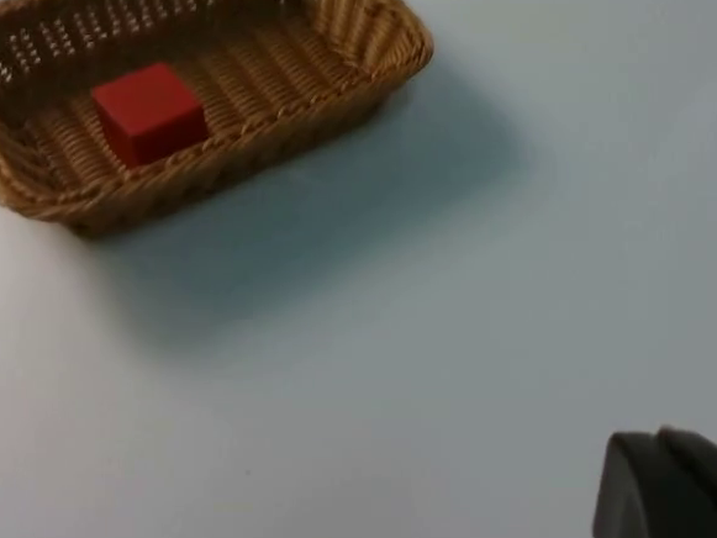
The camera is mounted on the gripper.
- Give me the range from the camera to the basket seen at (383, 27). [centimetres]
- 53.2 centimetres.
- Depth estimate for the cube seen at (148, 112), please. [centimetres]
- 47.3 centimetres.
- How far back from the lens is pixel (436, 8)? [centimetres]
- 62.1 centimetres.
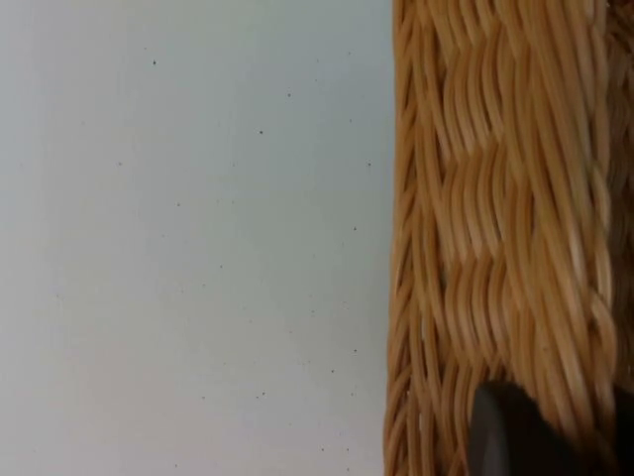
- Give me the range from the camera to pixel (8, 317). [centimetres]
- 21.1 centimetres.
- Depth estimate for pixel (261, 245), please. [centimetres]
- 25.5 centimetres.
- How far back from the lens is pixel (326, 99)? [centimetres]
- 28.1 centimetres.
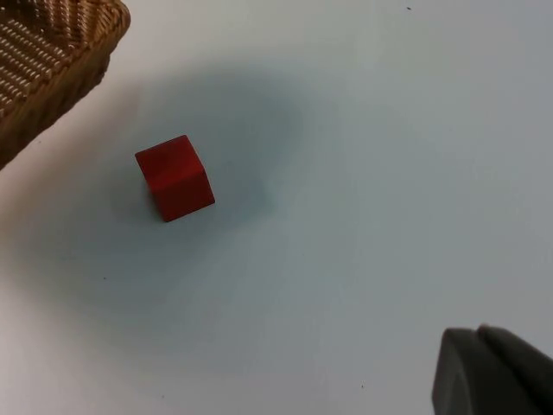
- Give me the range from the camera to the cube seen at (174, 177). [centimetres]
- 44.7 centimetres.
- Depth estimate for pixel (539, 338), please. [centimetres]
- 38.8 centimetres.
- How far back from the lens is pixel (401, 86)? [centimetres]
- 55.8 centimetres.
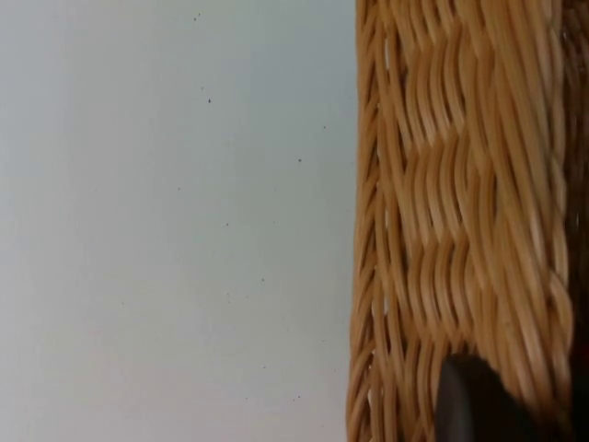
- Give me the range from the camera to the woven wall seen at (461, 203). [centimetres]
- 13.5 centimetres.
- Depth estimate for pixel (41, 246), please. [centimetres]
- 22.4 centimetres.
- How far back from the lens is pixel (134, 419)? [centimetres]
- 22.4 centimetres.
